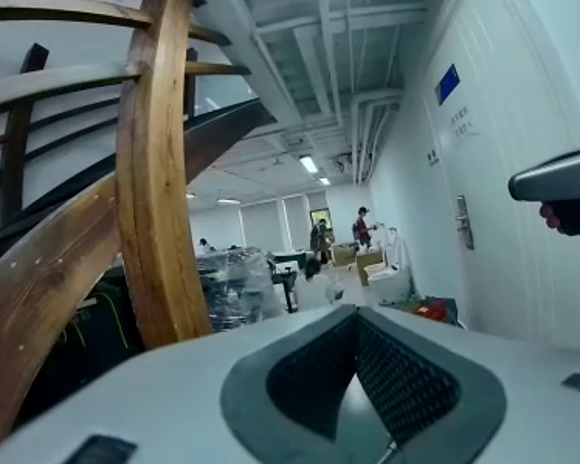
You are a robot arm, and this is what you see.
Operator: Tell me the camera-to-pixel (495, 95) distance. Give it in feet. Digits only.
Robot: 2.0
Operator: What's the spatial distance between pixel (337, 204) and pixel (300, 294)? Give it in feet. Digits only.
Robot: 7.9
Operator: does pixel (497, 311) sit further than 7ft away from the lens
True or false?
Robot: false
